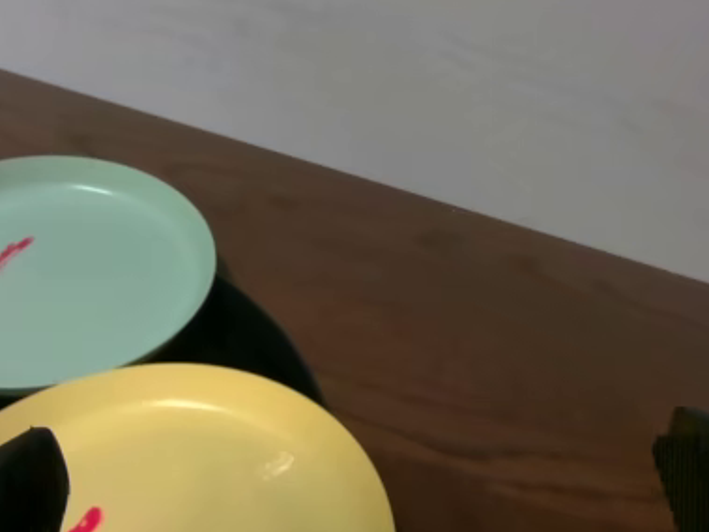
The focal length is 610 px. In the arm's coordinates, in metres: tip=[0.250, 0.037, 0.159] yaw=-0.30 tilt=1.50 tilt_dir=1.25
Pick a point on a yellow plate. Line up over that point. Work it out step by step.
Yellow plate: at (202, 472)
Where the gripper would land: below the picture
Offset right in the picture: about -0.029 m
Offset up in the picture: about 0.118 m
Picture right, in the arm's axes = (cos(yaw), sin(yaw)) = (cos(-0.30), sin(-0.30)) = (0.955, -0.296)
Picture up, in the arm's axes = (-sin(yaw), cos(yaw)) = (0.296, 0.955)
Move = offset right * picture right + offset up * picture up = -0.029 * (0.955, -0.296) + 0.118 * (0.296, 0.955) = (0.007, 0.121) m
New position = tip + move = (0.250, 0.037) + (0.007, 0.121) = (0.257, 0.158) m
Length of the move = sqrt(0.007^2 + 0.121^2) = 0.121 m
Lined up before the move (within 0.02 m)? 0.121 >= 0.02, so no
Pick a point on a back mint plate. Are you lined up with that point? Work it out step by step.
Back mint plate: at (34, 268)
Where the gripper would land: below the picture
Offset right in the picture: about -0.152 m
Offset up in the picture: about 0.230 m
Picture right, in the arm's axes = (cos(yaw), sin(yaw)) = (cos(-0.30), sin(-0.30)) = (0.955, -0.296)
Picture up, in the arm's axes = (-sin(yaw), cos(yaw)) = (0.296, 0.955)
Move = offset right * picture right + offset up * picture up = -0.152 * (0.955, -0.296) + 0.230 * (0.296, 0.955) = (-0.077, 0.265) m
New position = tip + move = (0.250, 0.037) + (-0.077, 0.265) = (0.173, 0.302) m
Length of the move = sqrt((-0.077)^2 + 0.265^2) = 0.276 m
Lined up (within 0.02 m)? 0.276 >= 0.02, so no
